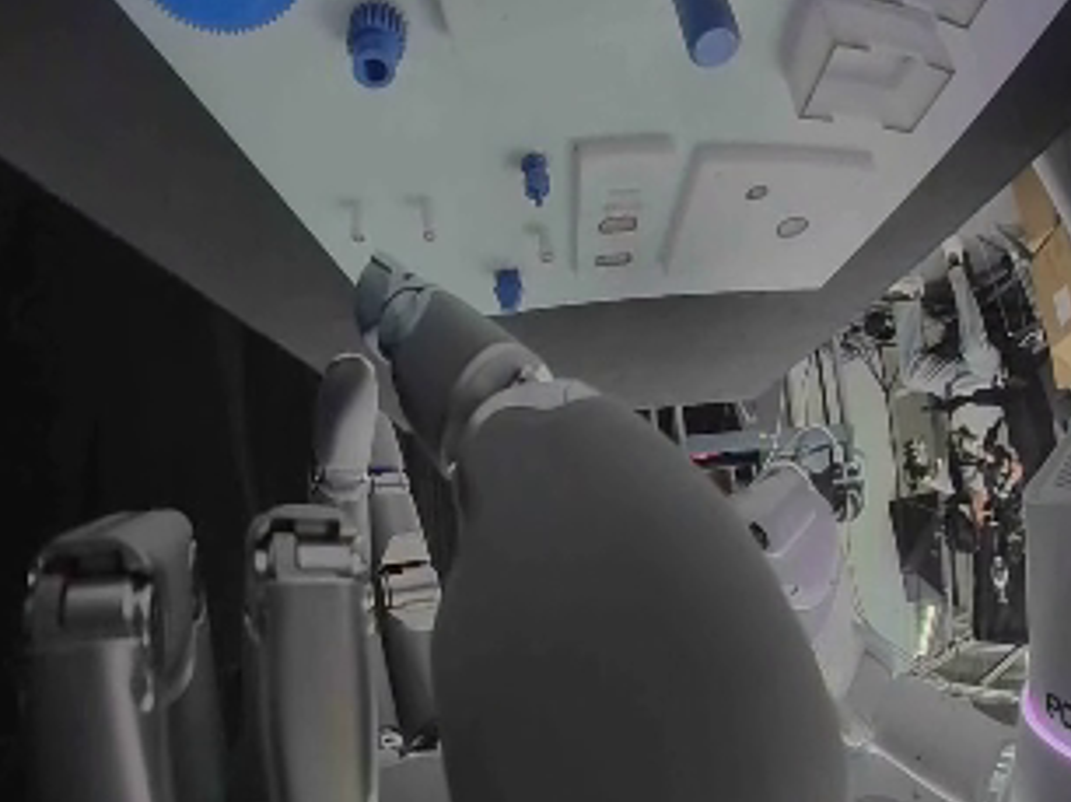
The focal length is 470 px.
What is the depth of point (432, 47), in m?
0.153
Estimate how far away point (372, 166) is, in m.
0.213
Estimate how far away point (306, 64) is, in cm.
15.2
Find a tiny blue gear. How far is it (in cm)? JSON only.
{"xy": [379, 43], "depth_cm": 13.3}
